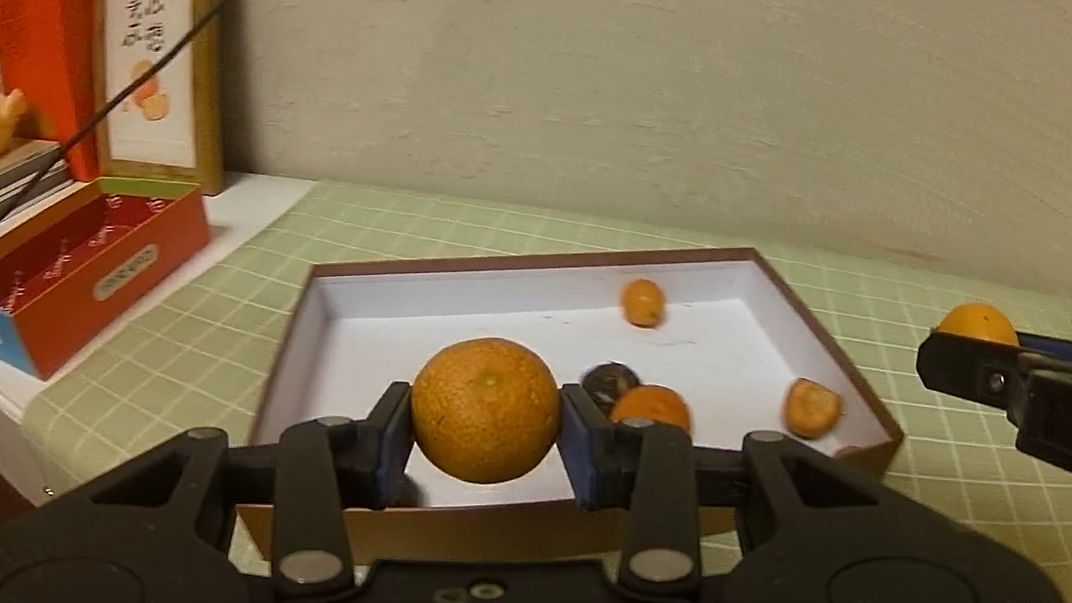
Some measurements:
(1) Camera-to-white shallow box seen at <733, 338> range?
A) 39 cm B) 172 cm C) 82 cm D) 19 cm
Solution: A
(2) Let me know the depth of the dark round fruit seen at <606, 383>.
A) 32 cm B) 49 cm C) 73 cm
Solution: A
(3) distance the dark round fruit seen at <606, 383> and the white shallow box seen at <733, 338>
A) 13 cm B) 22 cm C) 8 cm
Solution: A
